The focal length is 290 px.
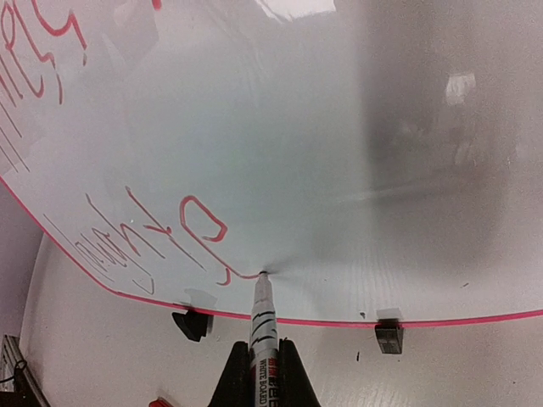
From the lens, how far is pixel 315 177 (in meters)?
0.095

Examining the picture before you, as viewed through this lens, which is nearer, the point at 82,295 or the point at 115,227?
the point at 115,227

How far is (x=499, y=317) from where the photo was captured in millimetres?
120

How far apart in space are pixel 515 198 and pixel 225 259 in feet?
0.439

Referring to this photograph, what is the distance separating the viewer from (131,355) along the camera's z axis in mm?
269

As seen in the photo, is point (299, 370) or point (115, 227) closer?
point (299, 370)

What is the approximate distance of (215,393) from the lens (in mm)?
65

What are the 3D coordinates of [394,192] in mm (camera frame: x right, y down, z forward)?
(42, -4, 89)

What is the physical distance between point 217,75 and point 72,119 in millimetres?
81

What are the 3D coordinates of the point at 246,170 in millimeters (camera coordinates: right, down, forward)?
(-7, -12, 102)

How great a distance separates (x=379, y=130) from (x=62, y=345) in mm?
501

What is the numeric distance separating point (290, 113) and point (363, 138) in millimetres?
22

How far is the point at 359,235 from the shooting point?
108mm

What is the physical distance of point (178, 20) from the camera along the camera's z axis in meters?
0.069

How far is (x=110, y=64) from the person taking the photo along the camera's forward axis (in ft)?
0.278

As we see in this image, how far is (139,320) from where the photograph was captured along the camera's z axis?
0.280 m

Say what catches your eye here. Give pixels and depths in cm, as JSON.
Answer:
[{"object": "white board marker", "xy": [263, 326], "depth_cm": 9.9}]

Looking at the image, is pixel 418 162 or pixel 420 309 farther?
pixel 420 309
